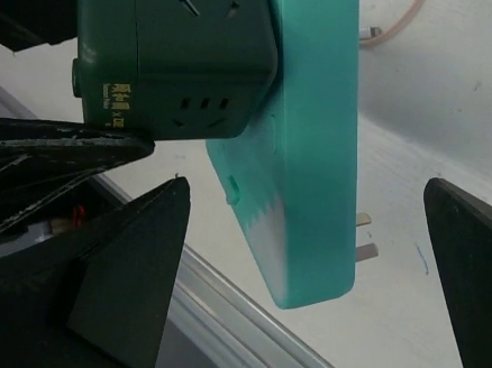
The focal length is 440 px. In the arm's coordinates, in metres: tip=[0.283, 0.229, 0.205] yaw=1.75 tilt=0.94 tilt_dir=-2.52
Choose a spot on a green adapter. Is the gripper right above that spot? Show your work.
Green adapter: pixel (175, 63)
Going straight down, the gripper lands at: (323, 180)
Error right in the image ≈ -0.021 m
Error up in the image ≈ 0.038 m
Image right, in the arm's axes = (cos(yaw), sin(yaw)) = (cos(1.75), sin(1.75)) = (-0.178, 0.984)
Image up, in the arm's axes = (-sin(yaw), cos(yaw)) = (-0.984, -0.178)
Move = error right × image right + error up × image up = -0.021 × (-0.178, 0.984) + 0.038 × (-0.984, -0.178) = (-0.034, -0.027) m
New position = tip + move = (0.283, 0.229) + (-0.034, -0.027) = (0.249, 0.202) m
Length of the move = √((-0.034)² + (-0.027)²) = 0.043 m
Lined up (within 0.02 m)? 0.043 ≥ 0.02, so no
